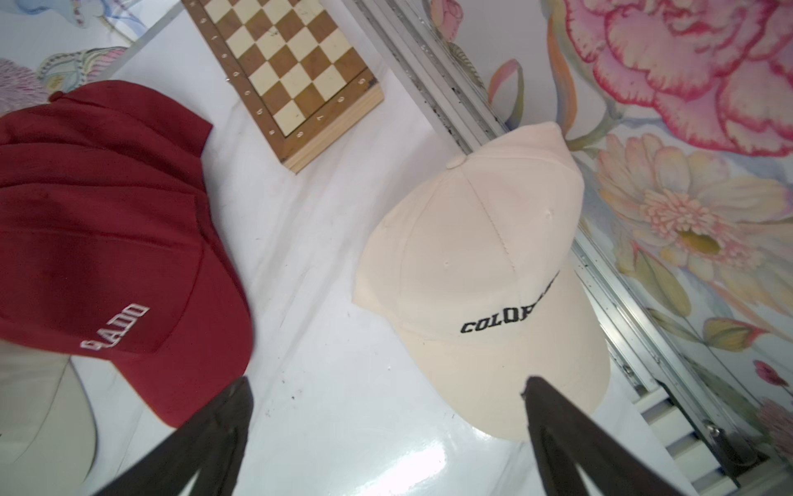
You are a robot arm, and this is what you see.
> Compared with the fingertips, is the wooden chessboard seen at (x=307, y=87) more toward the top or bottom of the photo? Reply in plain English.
The wooden chessboard seen at (x=307, y=87) is closer to the top edge than the fingertips.
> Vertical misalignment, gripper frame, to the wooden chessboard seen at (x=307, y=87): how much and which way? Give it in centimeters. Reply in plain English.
Offset is 9.0 centimeters up.
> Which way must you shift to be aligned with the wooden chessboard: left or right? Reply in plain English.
Confirmed: left.
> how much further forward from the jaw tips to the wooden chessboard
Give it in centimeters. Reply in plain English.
24.4 centimeters in the pointing direction.
